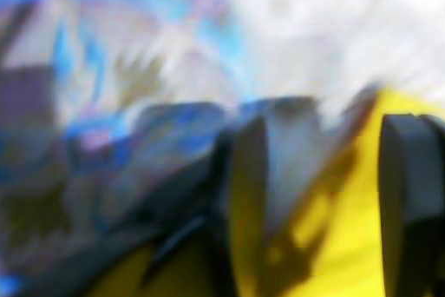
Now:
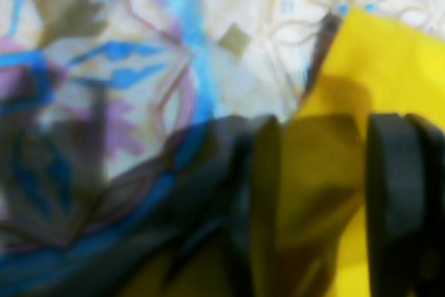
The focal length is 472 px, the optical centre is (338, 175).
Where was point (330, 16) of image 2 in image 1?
[363, 97]
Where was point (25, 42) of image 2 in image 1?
[103, 116]
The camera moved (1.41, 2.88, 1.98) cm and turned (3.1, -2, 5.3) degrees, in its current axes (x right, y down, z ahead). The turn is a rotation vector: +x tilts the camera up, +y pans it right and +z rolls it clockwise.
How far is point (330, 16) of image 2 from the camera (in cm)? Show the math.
In image 1: (363, 97)
Lens distortion: small
Corrected for the turn = (363, 97) rotated by (-3.1, 2, -5.3) degrees = (373, 120)
Shift in y = 120 - 16 = 104 px
Pixels from centre = 120 - 175 = -55 px
Depth = (focal length * move down - pixels from centre * move ahead) / shift = (472 * 2.88 - (-55) * 1.98) / 104 = (1359.36 - (-108.9)) / 104 = 1468.26 / 104 = 14.1 cm
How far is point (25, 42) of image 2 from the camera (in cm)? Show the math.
In image 1: (103, 116)
Lens distortion: small
Corrected for the turn = (103, 116) rotated by (-3.1, 2, -5.3) degrees = (121, 163)
Shift in y = 163 - 42 = 121 px
Pixels from centre = 163 - 175 = -12 px
Depth = (focal length * move down - pixels from centre * move ahead) / shift = (472 * 2.88 - (-12) * 1.98) / 121 = (1359.36 - (-23.76)) / 121 = 1383.12 / 121 = 11.4 cm
